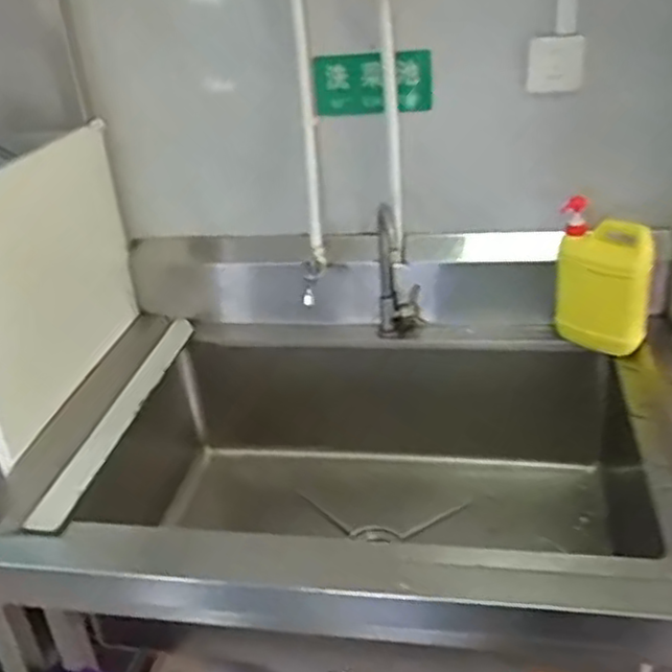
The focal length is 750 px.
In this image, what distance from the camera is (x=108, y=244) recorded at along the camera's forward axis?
1406mm

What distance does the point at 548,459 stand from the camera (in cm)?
141.3

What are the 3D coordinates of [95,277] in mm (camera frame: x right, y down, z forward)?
(-445, -108, 1382)

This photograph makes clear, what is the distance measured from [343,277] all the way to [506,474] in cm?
47.9

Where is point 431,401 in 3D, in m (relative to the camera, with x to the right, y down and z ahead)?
(0.181, 0.125, 1.440)

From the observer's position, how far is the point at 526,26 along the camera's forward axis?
1.10 metres

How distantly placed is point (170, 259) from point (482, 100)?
0.66 meters

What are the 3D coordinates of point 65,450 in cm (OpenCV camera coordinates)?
(-48.8, 20.7, 135.3)

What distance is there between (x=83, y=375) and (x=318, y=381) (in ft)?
1.44

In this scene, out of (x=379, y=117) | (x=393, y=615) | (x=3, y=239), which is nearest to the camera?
(x=393, y=615)

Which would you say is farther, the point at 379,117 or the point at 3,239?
the point at 379,117

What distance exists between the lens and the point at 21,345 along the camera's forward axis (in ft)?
3.86

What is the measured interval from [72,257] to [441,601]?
0.88 m

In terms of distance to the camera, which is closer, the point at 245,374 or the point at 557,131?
the point at 557,131

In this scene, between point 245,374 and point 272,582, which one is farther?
point 245,374

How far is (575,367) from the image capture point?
1304 mm

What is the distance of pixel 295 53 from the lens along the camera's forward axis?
48.88 inches

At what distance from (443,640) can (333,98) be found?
89.0 cm

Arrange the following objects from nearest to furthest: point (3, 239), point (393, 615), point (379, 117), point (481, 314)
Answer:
point (393, 615), point (3, 239), point (379, 117), point (481, 314)

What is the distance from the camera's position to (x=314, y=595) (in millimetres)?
868

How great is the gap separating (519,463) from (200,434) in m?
0.63

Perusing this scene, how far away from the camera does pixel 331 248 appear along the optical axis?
1.39 meters

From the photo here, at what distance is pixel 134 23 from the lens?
4.864 feet
